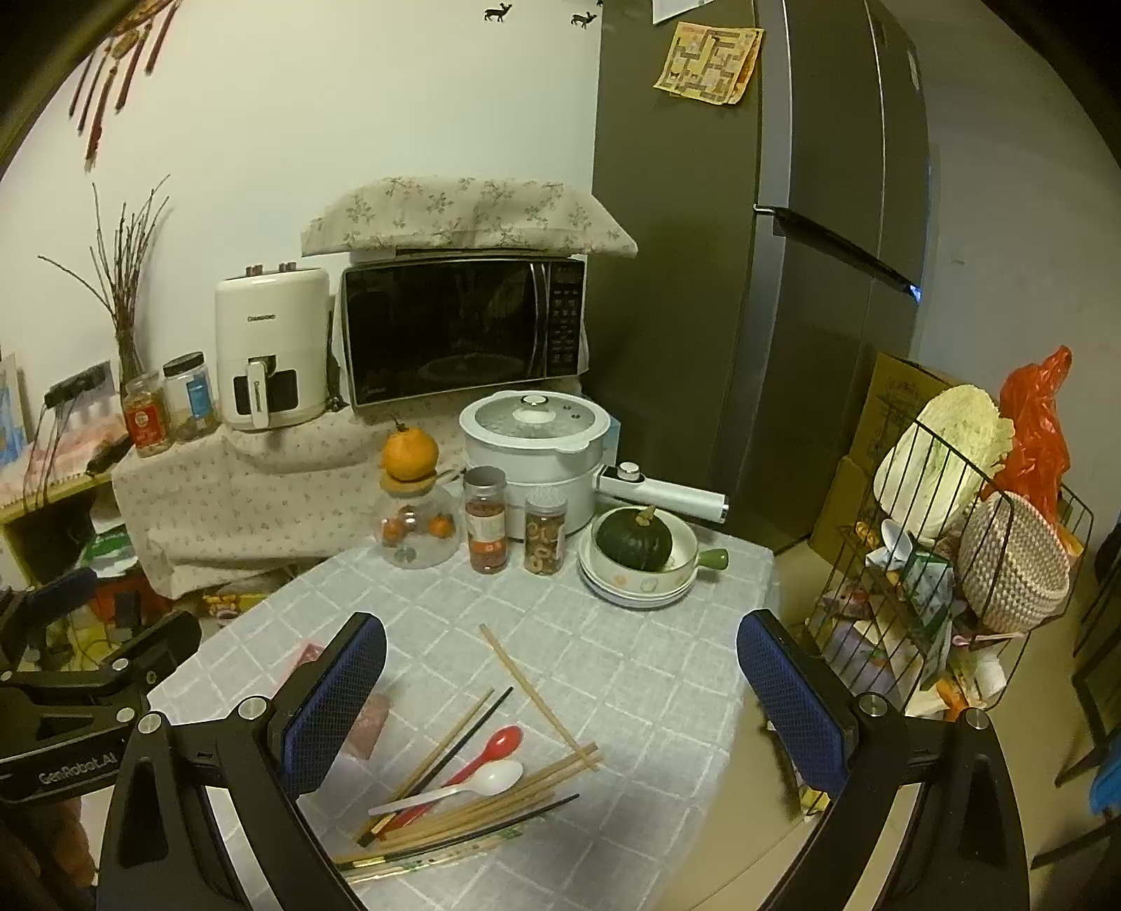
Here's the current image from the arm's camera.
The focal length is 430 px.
If a point cloud filter discards everything beyond a cutoff distance, which of the green squash or the white spoon seen at x=496, y=776 could survive while the other is cut? The white spoon
If a point cloud filter discards everything nearer than a cutoff distance, which of the white spoon seen at x=496, y=776 or the green squash could survive while the other is cut? The green squash
